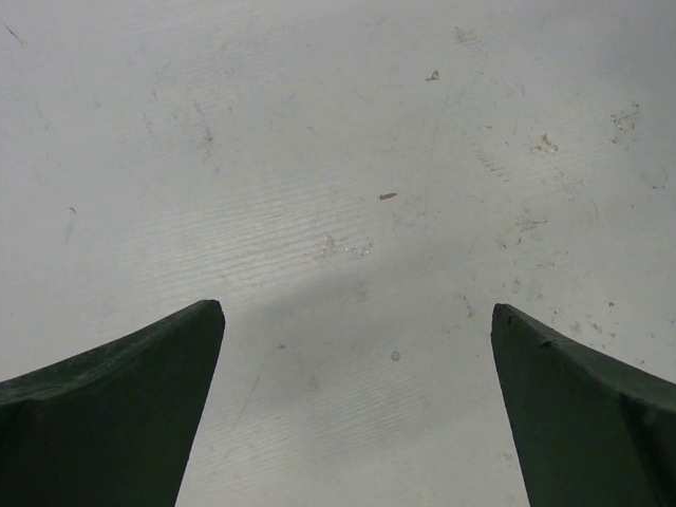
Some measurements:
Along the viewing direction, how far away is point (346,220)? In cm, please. 31.2 centimeters
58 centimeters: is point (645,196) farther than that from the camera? no
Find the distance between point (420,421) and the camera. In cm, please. 30.9 centimeters
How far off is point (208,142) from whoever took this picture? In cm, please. 30.8 centimeters
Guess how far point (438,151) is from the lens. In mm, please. 319 millimeters
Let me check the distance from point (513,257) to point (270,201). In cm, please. 17.4 centimeters
